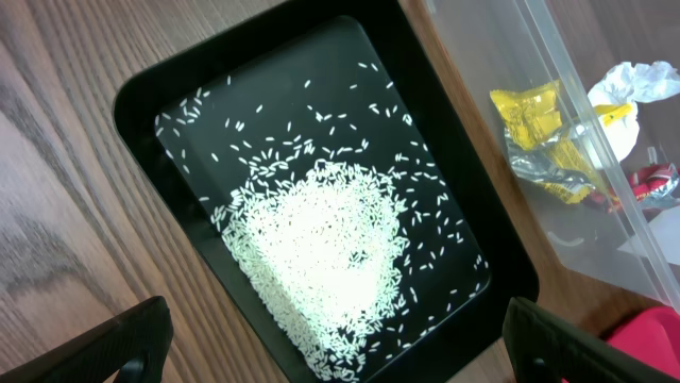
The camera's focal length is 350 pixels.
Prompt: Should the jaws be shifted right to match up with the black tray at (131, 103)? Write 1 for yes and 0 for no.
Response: 0

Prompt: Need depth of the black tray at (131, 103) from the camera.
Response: 0.195 metres.

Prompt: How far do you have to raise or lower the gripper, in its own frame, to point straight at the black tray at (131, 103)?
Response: Up 0.032 metres.

